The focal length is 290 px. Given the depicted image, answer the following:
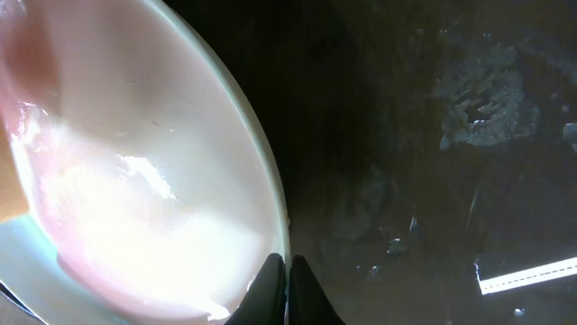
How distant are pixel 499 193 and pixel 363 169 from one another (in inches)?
1.47

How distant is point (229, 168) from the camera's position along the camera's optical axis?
0.099 metres

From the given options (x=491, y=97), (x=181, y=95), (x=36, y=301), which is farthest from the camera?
(x=36, y=301)

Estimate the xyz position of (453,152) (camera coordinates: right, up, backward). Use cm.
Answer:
(4.7, 0.3, -8.1)

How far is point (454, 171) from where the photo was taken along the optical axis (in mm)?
83

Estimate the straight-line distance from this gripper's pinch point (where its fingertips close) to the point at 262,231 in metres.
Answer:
0.015

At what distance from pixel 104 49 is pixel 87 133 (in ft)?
0.103

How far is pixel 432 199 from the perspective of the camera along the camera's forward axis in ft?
0.288

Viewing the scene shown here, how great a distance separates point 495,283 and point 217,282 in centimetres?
9.5

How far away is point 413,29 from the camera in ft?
0.243

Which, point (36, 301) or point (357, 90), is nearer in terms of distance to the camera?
point (357, 90)

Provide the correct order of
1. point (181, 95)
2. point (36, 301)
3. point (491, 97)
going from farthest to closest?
point (36, 301) > point (181, 95) > point (491, 97)

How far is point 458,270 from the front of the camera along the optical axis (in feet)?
0.305

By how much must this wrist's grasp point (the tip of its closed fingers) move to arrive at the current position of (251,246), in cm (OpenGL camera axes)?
(-1.2, 0.5, -1.0)

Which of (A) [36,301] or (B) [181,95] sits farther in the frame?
(A) [36,301]

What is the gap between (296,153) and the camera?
9.7 cm

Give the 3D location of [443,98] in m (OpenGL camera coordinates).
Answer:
(0.042, 0.017, -0.077)

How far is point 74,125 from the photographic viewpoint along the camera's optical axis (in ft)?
0.353

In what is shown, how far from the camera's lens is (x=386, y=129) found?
85mm

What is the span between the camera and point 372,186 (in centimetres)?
9.2

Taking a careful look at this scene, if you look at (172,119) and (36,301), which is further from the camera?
(36,301)

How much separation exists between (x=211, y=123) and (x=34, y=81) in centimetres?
7.1

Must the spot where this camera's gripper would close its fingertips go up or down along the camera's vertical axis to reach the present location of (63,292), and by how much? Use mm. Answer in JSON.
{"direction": "down", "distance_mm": 25}

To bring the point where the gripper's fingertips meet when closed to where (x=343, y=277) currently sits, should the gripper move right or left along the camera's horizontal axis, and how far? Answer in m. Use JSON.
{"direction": "right", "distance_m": 0.022}

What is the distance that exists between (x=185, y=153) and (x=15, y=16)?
0.240ft

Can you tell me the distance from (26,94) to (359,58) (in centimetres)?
12.2

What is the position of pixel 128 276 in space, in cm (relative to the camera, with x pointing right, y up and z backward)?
(-6.8, -5.0, -12.6)
